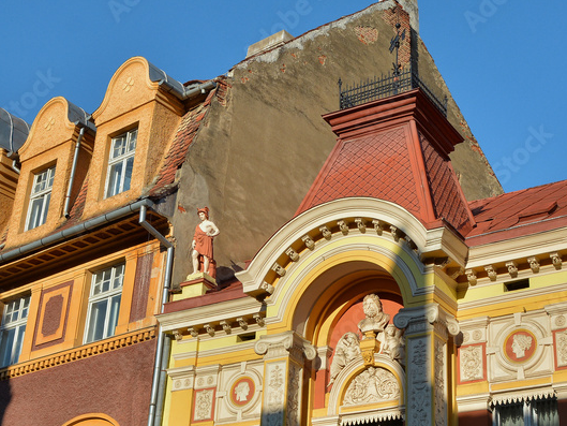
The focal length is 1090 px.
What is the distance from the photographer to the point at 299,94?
25771 mm

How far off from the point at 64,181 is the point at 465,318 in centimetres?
1069

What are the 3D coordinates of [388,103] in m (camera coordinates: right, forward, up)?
(1.88, 19.60, 1.96)

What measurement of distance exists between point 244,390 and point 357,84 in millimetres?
11176

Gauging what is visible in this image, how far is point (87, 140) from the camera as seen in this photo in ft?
80.5

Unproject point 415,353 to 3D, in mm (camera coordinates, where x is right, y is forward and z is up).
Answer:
(1949, 16269, -2080)

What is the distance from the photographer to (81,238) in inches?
853

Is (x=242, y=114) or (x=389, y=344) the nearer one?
(x=389, y=344)

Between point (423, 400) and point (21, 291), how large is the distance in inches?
417

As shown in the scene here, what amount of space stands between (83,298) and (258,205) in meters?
4.29

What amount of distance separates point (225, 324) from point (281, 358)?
1.76 m

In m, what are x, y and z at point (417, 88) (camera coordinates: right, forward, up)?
(2.38, 19.48, 2.22)

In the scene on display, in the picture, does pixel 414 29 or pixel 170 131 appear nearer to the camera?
pixel 170 131

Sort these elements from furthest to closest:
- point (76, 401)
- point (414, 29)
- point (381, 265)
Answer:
1. point (414, 29)
2. point (76, 401)
3. point (381, 265)

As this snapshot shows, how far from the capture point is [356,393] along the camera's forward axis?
1757cm

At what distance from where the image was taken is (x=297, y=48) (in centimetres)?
2613

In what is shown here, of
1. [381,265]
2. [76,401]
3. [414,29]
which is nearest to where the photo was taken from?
[381,265]

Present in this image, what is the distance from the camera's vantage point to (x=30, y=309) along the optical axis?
74.2 ft

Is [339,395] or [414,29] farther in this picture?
[414,29]

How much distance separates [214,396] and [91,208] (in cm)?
575

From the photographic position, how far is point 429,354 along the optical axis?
1607 cm

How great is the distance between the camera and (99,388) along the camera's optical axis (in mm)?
20321

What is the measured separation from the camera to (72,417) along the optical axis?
67.0ft
